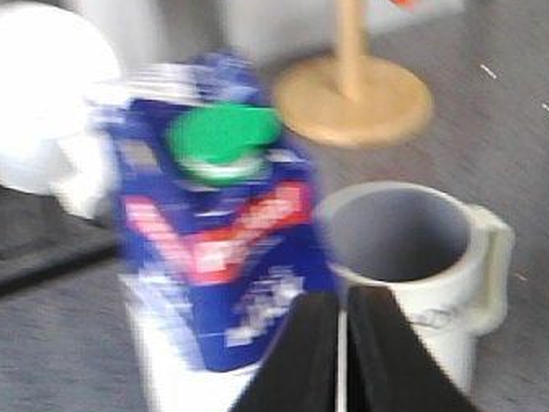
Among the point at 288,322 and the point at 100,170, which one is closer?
the point at 288,322

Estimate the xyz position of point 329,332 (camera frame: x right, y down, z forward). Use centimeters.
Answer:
(0.7, 1.6, 10.2)

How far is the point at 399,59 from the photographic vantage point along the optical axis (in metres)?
0.716

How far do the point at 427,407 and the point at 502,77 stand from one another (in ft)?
2.089

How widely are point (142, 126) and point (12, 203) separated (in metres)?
0.342

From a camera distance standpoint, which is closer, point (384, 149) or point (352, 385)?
point (352, 385)

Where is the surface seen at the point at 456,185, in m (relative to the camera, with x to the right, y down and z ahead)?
(0.130, -0.014, 0.564)

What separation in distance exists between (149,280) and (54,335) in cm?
21.8

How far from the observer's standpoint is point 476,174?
1.880ft

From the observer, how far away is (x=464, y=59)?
2.316 feet

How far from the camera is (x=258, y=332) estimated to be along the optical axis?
272 mm

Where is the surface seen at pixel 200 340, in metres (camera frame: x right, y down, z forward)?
(-0.024, 0.043, 0.270)

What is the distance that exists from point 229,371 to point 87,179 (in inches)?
7.60

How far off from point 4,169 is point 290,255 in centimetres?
25.5

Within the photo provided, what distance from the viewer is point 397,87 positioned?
662 millimetres

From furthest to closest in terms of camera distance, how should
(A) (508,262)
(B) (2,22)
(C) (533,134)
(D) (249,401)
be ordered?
(C) (533,134) > (A) (508,262) > (B) (2,22) > (D) (249,401)

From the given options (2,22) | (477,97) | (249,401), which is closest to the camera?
(249,401)

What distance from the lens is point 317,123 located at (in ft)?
2.082

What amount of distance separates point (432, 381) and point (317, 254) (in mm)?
185

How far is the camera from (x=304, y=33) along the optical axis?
2.472 feet

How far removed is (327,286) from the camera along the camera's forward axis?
0.918 ft

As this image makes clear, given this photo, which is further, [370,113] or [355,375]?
[370,113]

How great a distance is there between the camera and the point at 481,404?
41.5 cm
